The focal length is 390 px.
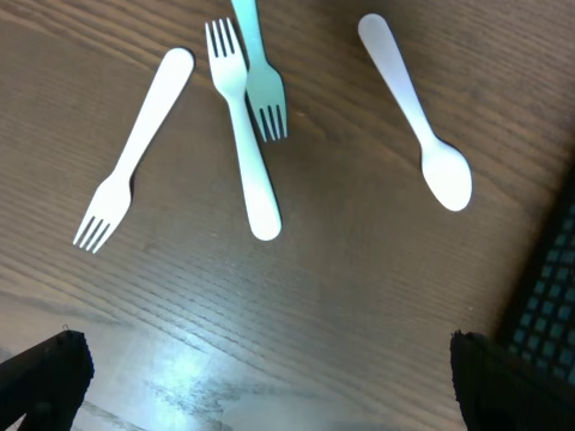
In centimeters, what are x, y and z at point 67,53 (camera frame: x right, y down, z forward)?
(-16.4, -12.1, 27.8)

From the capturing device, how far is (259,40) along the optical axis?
0.286 meters

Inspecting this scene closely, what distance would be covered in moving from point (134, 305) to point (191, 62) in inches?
7.24

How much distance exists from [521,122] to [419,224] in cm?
11.0

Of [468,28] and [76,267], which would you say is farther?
[468,28]

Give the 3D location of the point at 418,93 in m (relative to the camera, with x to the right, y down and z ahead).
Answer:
(0.098, -0.091, 0.297)

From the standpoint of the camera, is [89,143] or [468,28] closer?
[89,143]

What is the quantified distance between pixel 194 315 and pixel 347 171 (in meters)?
0.155

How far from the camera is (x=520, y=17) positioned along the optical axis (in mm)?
303

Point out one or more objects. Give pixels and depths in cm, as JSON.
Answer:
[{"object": "pale green fork", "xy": [262, 72], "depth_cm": 28.3}]

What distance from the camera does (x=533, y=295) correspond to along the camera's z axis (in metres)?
0.281

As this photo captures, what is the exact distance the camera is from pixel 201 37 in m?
0.285

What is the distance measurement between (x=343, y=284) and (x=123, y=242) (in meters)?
0.165

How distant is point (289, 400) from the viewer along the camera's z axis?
11.31 inches

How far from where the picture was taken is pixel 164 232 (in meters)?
0.282

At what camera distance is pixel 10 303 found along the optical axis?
0.273 meters

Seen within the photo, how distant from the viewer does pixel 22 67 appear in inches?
10.85
